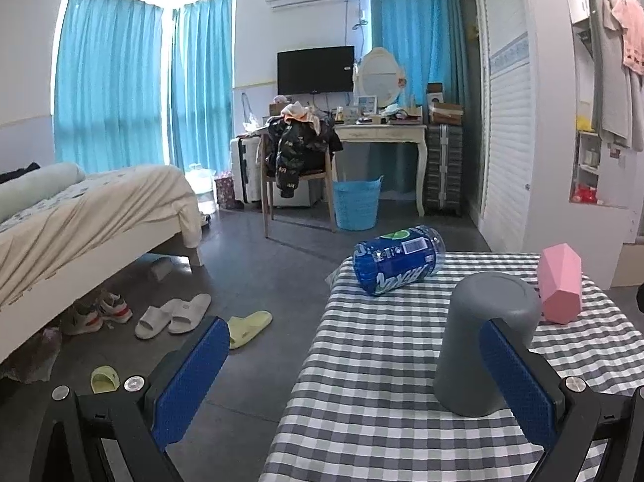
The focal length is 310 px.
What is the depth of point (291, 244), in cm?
183.9
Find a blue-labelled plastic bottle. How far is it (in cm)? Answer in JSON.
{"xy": [395, 259], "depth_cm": 36.0}
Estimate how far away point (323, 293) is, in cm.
132.2
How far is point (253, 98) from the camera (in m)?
2.707
